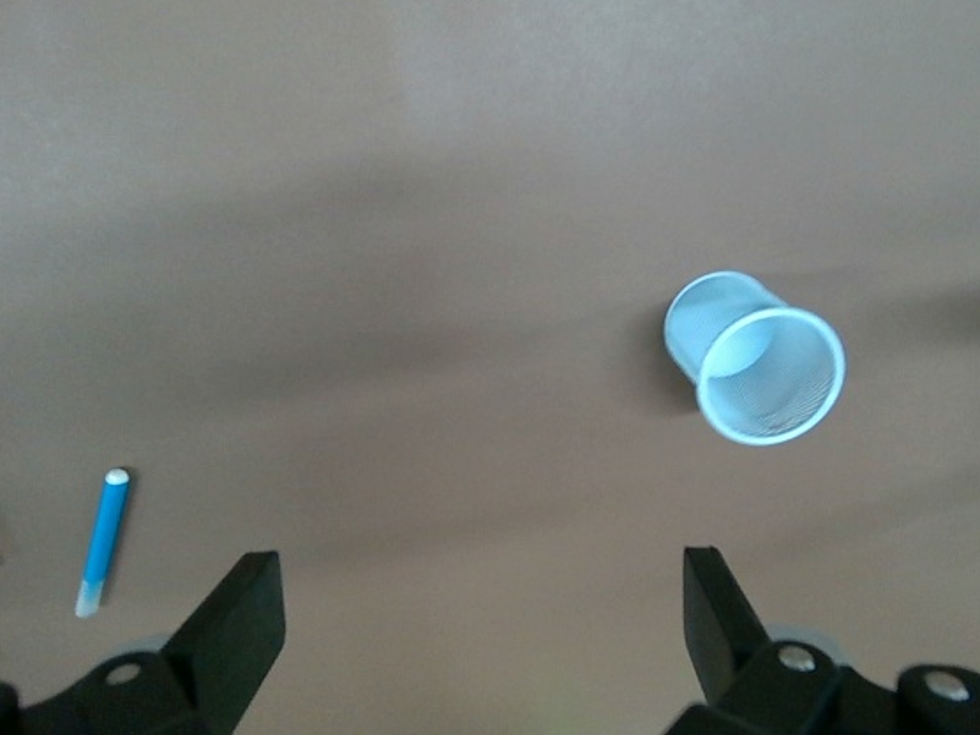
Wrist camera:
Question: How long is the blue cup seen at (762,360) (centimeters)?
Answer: 12.3

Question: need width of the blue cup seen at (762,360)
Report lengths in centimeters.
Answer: 8.6

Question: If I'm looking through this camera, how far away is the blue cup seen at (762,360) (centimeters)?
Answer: 49.7

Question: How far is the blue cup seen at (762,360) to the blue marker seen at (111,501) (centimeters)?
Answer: 49.5

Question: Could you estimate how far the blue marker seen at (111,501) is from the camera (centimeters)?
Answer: 50.7

